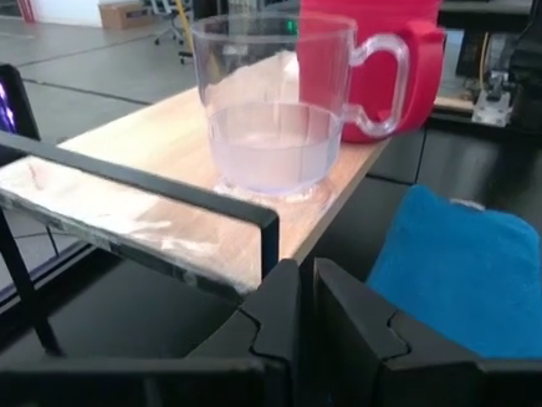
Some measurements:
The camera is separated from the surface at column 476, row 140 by 0.6 meters.
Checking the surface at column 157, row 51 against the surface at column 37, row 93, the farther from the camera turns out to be the surface at column 157, row 51.
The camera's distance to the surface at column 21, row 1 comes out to 5.7 meters.
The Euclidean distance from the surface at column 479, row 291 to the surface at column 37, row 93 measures 4.1 meters.
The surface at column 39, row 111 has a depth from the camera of 3.3 meters.
